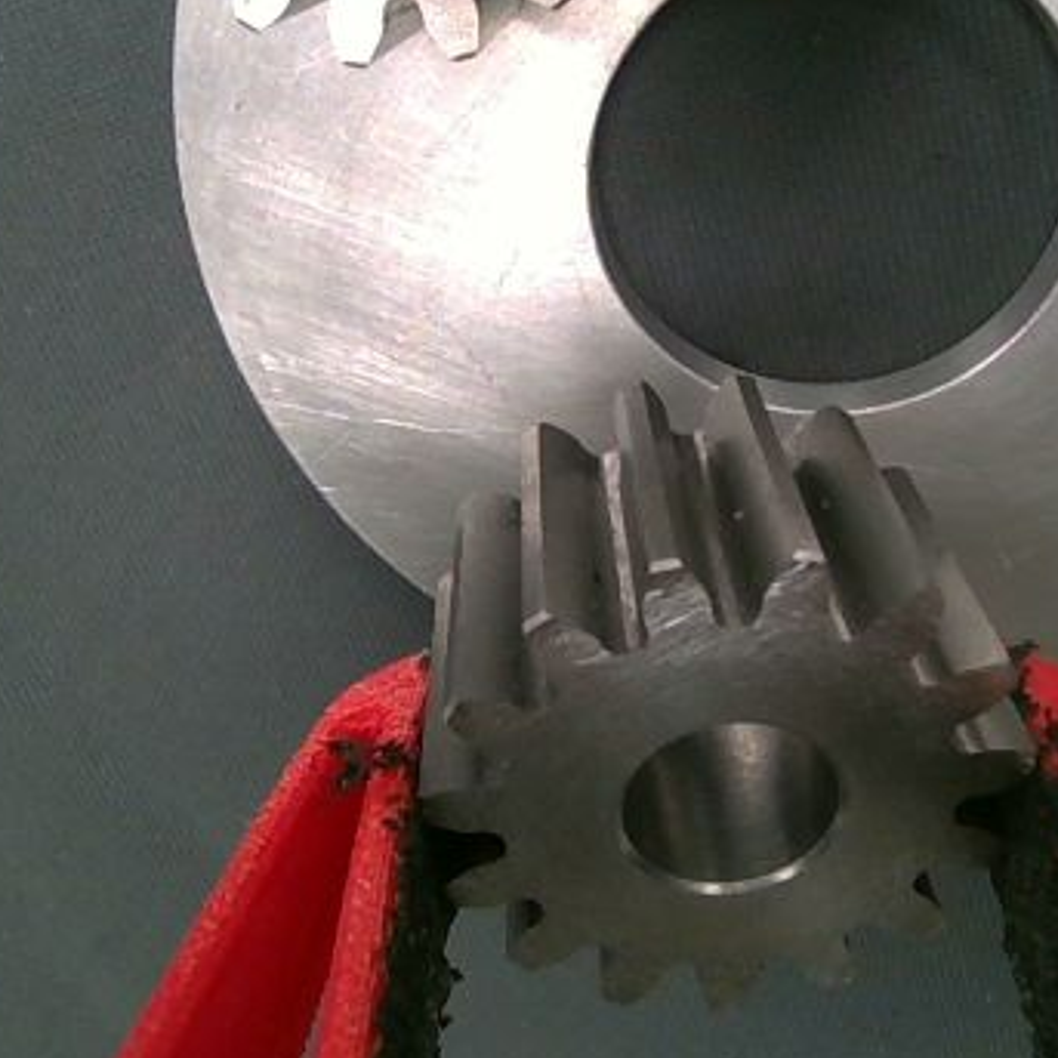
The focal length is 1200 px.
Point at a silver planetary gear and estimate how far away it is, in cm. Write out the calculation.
Position in the image: (723, 677)
Edge pixels: (427, 742), (997, 637)
Size in pixels = √((997 − 427)² + (742 − 637)²) = 580 px
Real size ≈ 3.9 cm
Distance from the camera = focal length × real size / size in pixels = 1200 × 3.9 / 580 = 8.1 cm
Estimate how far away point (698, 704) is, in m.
0.077
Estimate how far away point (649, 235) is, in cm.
13.0
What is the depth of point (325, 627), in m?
0.156
